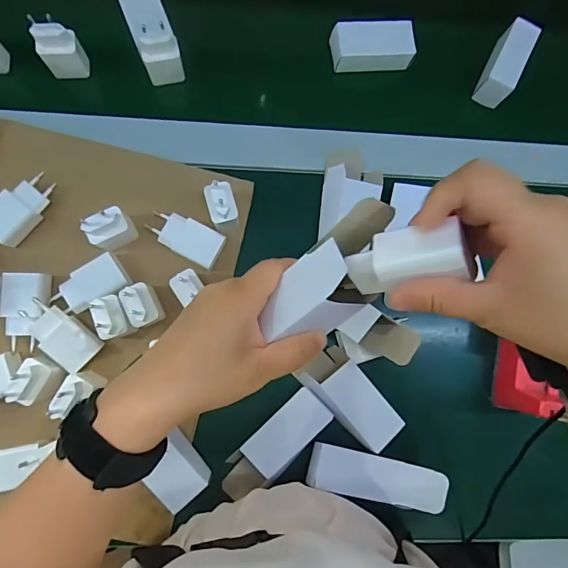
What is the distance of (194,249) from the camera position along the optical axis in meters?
0.43

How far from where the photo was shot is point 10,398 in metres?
0.37

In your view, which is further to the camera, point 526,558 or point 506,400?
point 526,558

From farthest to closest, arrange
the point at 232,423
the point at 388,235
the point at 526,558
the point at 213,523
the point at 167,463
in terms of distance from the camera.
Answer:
the point at 526,558
the point at 232,423
the point at 167,463
the point at 213,523
the point at 388,235

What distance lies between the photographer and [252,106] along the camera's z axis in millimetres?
839

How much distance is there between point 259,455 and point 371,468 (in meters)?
0.12

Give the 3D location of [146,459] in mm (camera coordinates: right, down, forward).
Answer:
(-80, 101, 243)

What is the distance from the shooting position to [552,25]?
0.91 metres

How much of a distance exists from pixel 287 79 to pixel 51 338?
26.25 inches

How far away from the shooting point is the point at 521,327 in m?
0.20

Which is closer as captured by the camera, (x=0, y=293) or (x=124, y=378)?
(x=124, y=378)

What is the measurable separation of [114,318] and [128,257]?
8.3 cm

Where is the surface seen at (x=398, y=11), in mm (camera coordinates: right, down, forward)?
(297, -708, 1092)

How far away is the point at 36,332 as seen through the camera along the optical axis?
16.20 inches

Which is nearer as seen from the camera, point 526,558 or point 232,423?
point 232,423

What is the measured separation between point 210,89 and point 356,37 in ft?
1.40

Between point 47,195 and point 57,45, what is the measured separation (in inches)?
6.21

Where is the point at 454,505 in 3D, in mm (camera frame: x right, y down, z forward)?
(188, 244, 463)

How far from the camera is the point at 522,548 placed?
1.774 feet

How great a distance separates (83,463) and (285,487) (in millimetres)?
204

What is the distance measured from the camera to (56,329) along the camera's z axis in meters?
0.41

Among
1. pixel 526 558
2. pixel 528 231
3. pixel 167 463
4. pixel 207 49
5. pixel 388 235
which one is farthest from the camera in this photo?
pixel 207 49

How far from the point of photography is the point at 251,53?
2.636ft
